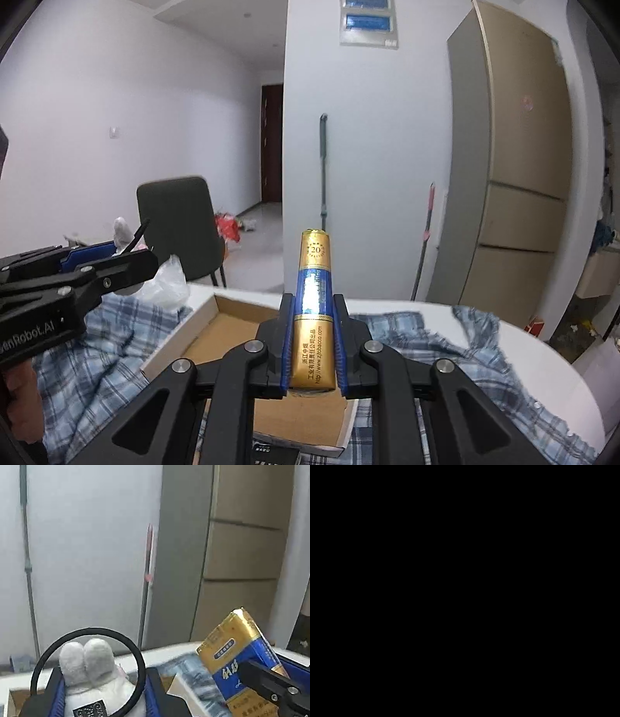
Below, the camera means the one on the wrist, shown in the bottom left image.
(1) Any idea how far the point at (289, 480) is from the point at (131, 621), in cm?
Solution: 120.1 cm
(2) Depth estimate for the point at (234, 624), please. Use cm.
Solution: 18.9 cm
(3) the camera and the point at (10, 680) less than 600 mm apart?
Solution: yes
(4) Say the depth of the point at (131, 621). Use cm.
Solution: 157.7 cm
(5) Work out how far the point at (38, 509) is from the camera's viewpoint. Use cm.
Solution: 112.6 cm
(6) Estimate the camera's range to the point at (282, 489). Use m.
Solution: 1.103 m
